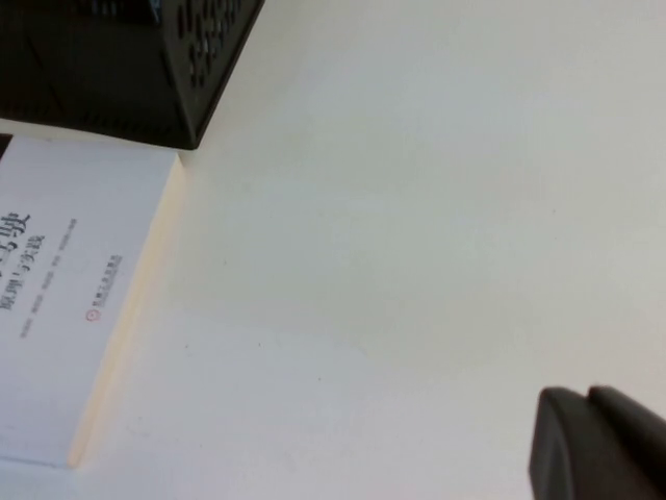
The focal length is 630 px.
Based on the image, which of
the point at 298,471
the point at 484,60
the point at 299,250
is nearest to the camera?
the point at 298,471

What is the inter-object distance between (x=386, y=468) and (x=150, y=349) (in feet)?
0.44

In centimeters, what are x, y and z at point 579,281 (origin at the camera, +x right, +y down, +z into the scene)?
(13.9, 1.0, 35.7)

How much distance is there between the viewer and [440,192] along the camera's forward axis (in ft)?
1.28

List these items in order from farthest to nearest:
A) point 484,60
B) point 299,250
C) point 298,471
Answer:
point 484,60 → point 299,250 → point 298,471

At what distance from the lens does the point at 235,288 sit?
352 millimetres

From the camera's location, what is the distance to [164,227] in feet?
1.22

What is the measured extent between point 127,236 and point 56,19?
0.12 meters

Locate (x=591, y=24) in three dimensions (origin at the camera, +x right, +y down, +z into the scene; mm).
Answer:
(194, -179, 475)

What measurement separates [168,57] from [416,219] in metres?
0.17

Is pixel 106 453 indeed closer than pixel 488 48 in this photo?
Yes

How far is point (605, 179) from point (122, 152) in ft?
0.97

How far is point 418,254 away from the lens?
365 millimetres

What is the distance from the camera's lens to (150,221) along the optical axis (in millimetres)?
358

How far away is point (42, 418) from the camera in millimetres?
296

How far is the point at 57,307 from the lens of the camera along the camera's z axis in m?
0.33

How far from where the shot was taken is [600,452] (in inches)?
3.56

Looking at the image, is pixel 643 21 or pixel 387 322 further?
pixel 643 21

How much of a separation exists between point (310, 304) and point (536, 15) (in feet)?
0.98

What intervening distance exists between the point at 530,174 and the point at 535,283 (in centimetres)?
8.0

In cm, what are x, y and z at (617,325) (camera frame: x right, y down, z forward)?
(15.4, 3.3, 34.3)

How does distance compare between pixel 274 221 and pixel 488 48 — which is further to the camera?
pixel 488 48

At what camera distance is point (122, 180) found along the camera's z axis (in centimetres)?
37.1
